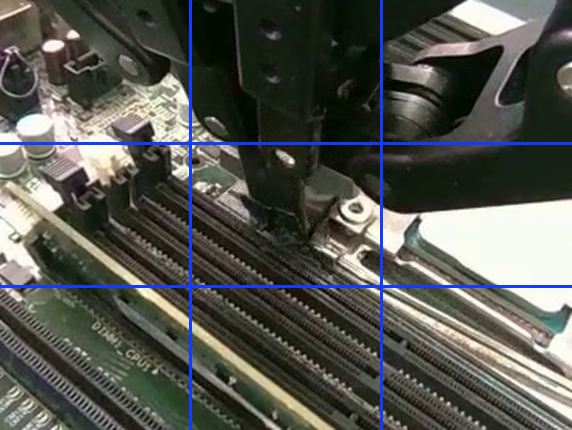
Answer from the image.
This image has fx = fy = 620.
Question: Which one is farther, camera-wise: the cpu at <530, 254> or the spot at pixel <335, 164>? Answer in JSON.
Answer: {"answer": "cpu at <530, 254>"}

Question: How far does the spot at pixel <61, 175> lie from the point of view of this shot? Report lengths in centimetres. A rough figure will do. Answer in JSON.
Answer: {"answer_cm": 14}

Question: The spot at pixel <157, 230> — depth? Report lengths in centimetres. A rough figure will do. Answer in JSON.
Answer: {"answer_cm": 15}

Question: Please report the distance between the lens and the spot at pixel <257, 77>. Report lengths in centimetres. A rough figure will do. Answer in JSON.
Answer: {"answer_cm": 9}

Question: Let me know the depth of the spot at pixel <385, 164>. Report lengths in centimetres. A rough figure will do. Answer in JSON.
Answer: {"answer_cm": 11}

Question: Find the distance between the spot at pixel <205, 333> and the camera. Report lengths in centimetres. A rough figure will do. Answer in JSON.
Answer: {"answer_cm": 13}

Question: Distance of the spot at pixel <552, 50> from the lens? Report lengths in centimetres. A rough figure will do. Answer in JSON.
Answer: {"answer_cm": 7}

